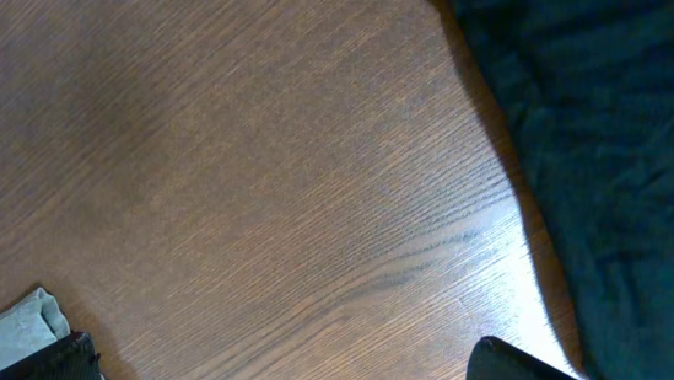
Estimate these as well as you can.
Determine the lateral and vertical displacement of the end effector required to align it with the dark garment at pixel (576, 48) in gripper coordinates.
Right: 14.9 centimetres, then up: 6.2 centimetres

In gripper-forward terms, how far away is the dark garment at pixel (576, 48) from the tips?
About 14.6 centimetres

